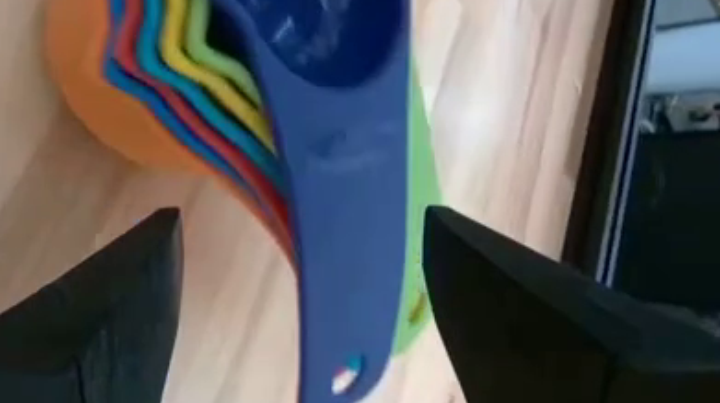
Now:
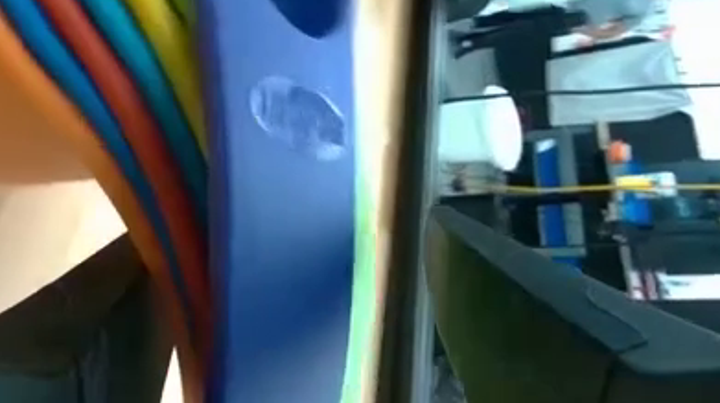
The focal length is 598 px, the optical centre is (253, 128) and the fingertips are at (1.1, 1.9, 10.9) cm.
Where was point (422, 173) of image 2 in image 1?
[625, 116]
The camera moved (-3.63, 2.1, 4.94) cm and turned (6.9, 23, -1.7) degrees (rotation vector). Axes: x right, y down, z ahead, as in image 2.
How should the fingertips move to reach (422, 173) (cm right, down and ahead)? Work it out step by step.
In image 1: (625, 116)
Lens distortion: small
Corrected for the turn = (625, 116) rotated by (-6.9, -23, 1.7) degrees = (347, 192)
Parallax in x = 347 - 422 = -75 px
Pixels from centre = 347 - 253 = 94 px
Depth = (focal length * move right - pixels from centre * move ahead) / parallax = (598 * (-3.63) - 94 * 4.94) / (-75) = (-2170.74 - 464.36) / (-75) = -2635.1 / (-75) = 35.1 cm
Right of the camera = (x - centre x) * depth / focal length = (422 - 253) * 35.1 / 598 = 9.9 cm
Down from the camera = (y - centre y) * depth / focal length = (173 - 128) * 35.1 / 598 = 2.6 cm
From the fingertips = (right, down, depth) - fingertips = (9.9, 2.6, 35.1) - (1.1, 1.9, 10.9) = (8.8, 0.7, 24.2) cm
Is that point where the fingertips would close? no
